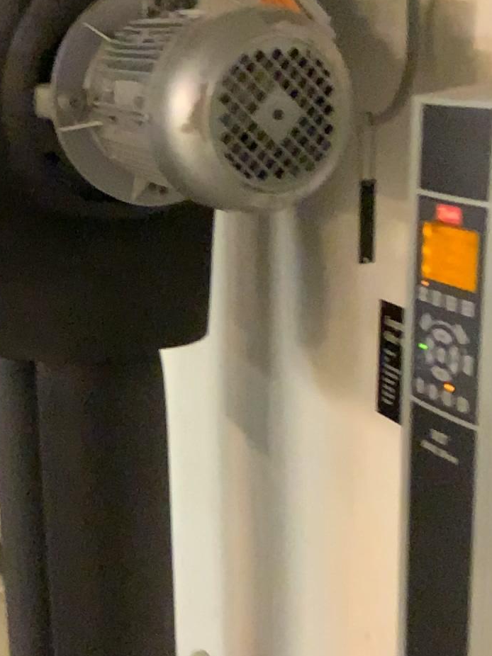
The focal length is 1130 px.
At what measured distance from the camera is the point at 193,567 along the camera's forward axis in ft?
6.07

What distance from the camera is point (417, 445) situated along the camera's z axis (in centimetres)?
73

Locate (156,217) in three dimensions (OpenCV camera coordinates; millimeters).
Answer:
(-91, -113, 1150)

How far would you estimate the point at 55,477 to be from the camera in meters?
1.29

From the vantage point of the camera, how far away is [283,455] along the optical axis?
59.1 inches

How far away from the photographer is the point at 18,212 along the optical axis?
3.71 feet

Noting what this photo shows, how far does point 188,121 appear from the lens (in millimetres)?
816

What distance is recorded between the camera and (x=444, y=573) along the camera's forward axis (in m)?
0.74

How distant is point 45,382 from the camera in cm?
122

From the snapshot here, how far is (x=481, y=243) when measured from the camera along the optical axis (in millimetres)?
648

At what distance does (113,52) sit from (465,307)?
0.42 metres

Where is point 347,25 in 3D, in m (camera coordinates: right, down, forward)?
(0.11, -0.32, 1.20)

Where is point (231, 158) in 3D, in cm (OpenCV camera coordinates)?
(-1, -13, 84)
